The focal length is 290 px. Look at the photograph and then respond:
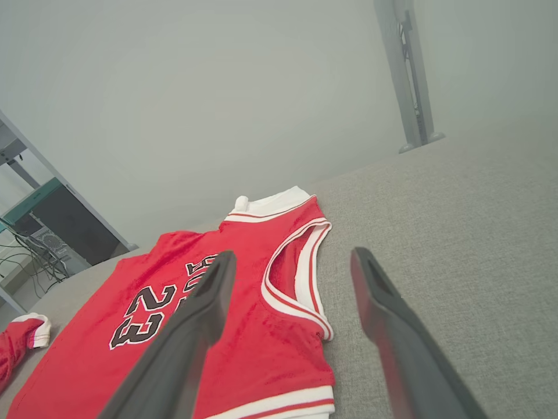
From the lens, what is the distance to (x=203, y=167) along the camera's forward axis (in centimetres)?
77.5

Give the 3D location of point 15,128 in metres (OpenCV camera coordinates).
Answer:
(-0.675, -0.208, 0.734)

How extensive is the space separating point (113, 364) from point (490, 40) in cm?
83.3

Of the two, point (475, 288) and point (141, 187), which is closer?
point (475, 288)

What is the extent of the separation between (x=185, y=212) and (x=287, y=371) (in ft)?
2.35

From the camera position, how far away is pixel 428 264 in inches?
9.57

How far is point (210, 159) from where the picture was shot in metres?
0.76

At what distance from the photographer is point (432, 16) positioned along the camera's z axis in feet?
1.77

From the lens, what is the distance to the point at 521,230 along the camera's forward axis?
22.7 centimetres

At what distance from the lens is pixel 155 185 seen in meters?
0.81

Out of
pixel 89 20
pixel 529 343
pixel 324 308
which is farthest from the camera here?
pixel 89 20

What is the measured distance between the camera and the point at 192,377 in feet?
0.23

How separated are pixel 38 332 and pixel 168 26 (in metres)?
0.60

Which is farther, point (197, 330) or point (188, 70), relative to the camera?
point (188, 70)

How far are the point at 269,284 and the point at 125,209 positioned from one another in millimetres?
731

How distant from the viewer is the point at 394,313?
0.08 metres

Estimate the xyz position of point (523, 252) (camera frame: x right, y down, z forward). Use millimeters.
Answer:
(190, 33, 212)

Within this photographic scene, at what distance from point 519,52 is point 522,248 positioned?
582 mm

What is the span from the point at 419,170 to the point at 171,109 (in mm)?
578

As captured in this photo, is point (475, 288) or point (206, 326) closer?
point (206, 326)

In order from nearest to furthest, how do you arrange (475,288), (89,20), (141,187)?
(475,288) < (89,20) < (141,187)

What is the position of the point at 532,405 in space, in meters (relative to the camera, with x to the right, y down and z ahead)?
(0.140, 0.108, 0.147)

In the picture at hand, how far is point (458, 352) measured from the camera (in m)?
0.18
